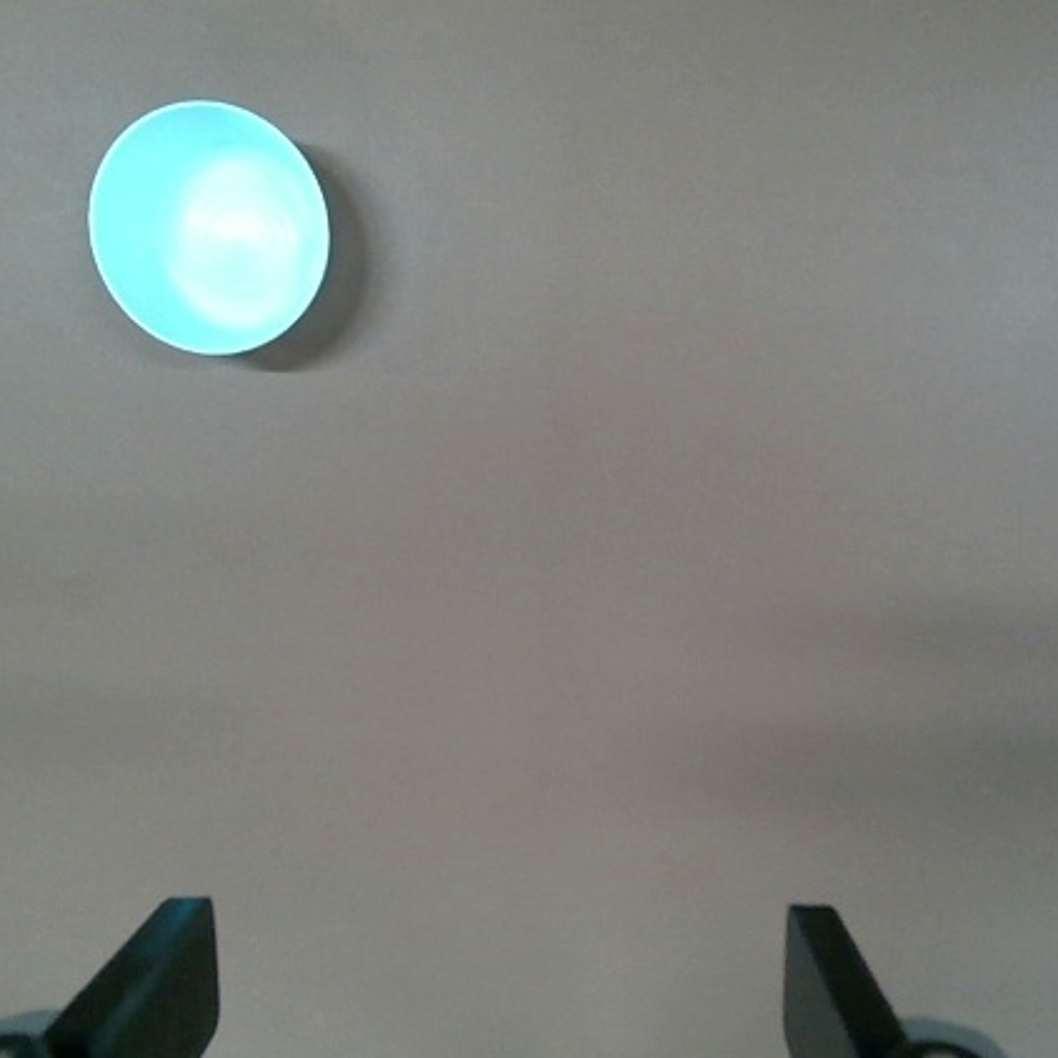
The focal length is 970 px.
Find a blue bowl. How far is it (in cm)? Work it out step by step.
Pixel: (208, 231)
Opposite edges: (125, 312), (294, 142)
Size in pixels = √((294 − 125)² + (312 − 142)²) = 240 px
Physical size ≈ 12.3 cm
Depth = focal length × physical size ÷ size in pixels = 970 × 12.3 ÷ 240 = 49.7 cm
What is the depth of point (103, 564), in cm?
55.9
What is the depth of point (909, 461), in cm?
53.6
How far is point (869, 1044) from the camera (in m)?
0.11
